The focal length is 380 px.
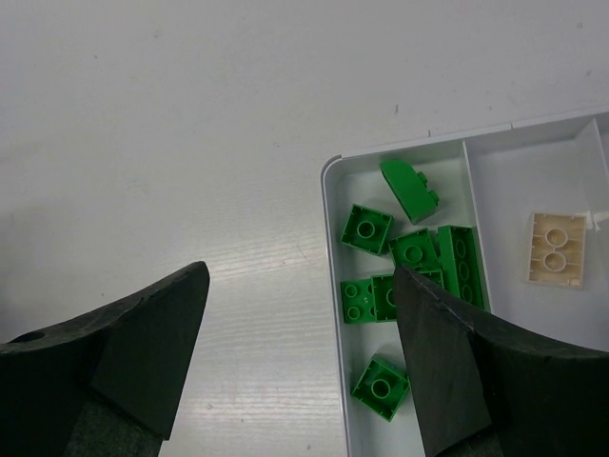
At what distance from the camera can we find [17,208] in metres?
0.42

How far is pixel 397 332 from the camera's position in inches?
11.19

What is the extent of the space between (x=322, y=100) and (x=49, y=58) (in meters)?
0.35

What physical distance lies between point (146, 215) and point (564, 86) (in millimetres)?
378

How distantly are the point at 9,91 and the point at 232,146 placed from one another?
32.2 centimetres

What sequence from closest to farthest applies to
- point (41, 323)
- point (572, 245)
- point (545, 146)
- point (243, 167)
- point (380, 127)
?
point (572, 245), point (545, 146), point (380, 127), point (243, 167), point (41, 323)

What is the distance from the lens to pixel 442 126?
30.1cm

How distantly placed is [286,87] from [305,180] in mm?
93

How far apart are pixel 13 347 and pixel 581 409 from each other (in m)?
0.09

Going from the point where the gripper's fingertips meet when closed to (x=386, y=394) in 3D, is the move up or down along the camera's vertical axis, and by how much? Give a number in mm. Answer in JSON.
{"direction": "down", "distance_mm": 99}

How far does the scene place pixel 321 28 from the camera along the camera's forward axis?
0.34 metres

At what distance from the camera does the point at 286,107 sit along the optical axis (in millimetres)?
342

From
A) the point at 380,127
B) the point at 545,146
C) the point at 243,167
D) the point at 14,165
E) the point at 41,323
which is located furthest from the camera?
the point at 14,165

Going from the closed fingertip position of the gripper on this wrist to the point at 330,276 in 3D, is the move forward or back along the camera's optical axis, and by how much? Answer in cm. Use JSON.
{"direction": "forward", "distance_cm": 11.4}

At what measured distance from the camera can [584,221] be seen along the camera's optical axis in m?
0.24

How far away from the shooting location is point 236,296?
1.074 feet

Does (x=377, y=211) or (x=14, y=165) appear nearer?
(x=377, y=211)

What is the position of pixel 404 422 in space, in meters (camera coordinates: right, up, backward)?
(0.068, -0.144, -0.273)

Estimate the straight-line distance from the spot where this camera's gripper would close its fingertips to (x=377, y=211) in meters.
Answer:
0.14

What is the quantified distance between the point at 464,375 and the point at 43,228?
460 mm

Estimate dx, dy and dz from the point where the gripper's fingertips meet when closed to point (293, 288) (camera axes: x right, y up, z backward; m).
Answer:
(-0.010, -0.033, -0.165)

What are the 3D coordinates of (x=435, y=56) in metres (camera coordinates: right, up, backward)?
(0.103, 0.142, -0.311)

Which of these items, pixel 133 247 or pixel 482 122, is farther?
pixel 133 247

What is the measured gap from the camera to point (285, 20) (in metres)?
0.36

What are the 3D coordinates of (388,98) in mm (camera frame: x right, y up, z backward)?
(65, 109, -317)

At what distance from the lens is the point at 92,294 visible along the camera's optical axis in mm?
371
